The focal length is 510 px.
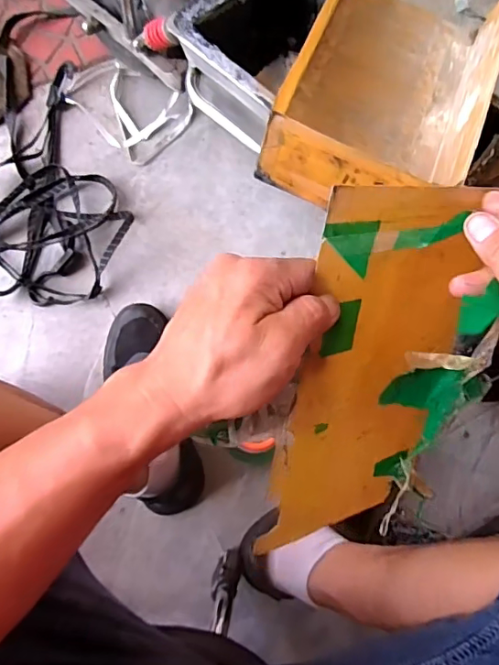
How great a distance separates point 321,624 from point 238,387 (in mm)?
544

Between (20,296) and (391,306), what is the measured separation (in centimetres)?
61.0

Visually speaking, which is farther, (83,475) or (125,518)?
(125,518)

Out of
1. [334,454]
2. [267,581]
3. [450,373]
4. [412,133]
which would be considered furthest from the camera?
[267,581]

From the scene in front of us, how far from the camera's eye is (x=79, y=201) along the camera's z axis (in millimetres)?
796

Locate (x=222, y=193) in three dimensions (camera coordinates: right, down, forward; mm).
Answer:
(-42, -230, 817)

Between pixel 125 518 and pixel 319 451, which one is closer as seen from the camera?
pixel 319 451

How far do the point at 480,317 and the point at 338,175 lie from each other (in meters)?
0.193

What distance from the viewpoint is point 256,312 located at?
290 mm

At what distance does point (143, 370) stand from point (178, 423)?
42 millimetres

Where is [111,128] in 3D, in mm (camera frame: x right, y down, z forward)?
(-225, -340, 826)

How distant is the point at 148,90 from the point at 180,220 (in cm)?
23.2

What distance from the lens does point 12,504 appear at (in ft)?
0.920

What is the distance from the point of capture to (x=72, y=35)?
0.856m

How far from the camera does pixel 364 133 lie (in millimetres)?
542

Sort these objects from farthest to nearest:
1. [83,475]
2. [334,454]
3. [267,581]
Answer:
[267,581]
[334,454]
[83,475]

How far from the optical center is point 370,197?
12.32 inches

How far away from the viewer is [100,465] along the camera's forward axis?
28.3 cm

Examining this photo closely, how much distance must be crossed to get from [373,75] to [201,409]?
45.9 centimetres

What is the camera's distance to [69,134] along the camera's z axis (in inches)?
32.43

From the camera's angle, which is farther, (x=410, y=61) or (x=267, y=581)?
(x=267, y=581)

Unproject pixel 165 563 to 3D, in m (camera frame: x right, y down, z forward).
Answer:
(-0.111, 0.307, 0.753)

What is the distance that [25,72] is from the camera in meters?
0.830
